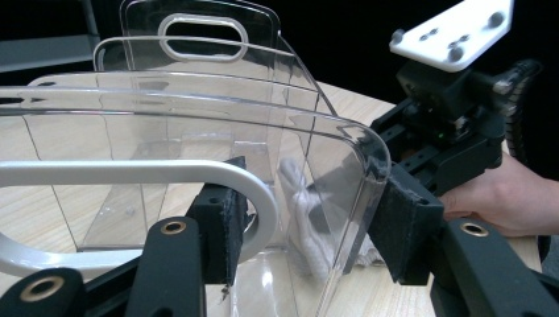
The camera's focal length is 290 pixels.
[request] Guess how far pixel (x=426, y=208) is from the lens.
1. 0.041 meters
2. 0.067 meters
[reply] 2
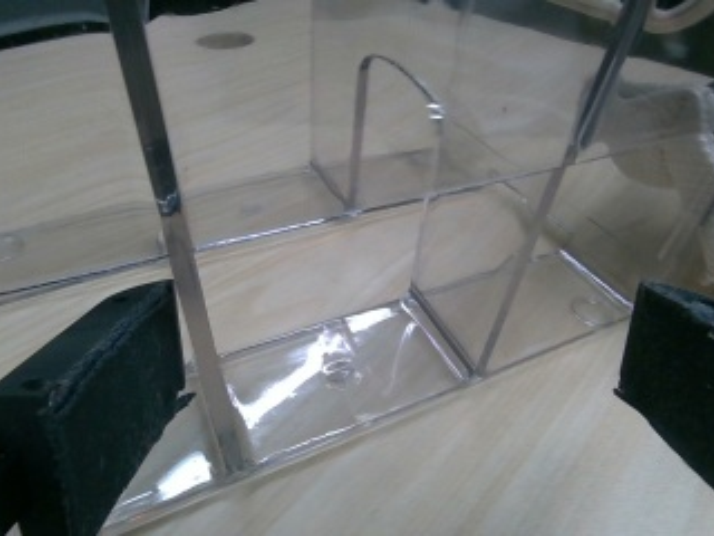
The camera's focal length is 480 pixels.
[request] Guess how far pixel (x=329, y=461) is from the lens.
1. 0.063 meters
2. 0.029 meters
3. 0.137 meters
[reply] 3
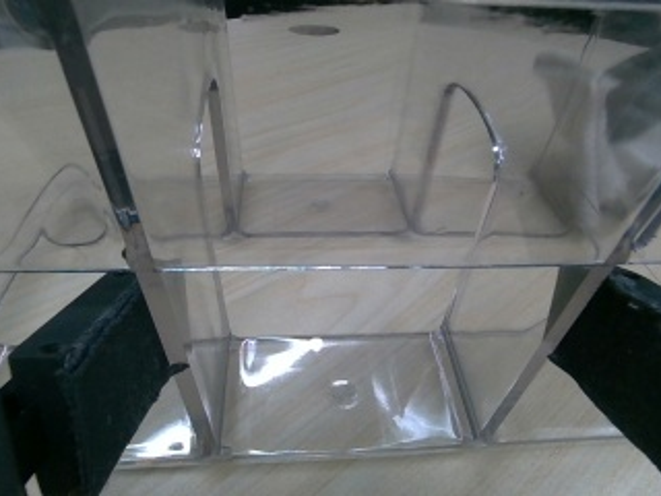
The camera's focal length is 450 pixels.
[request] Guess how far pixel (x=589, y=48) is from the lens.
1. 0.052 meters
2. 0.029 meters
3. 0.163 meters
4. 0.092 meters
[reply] 1
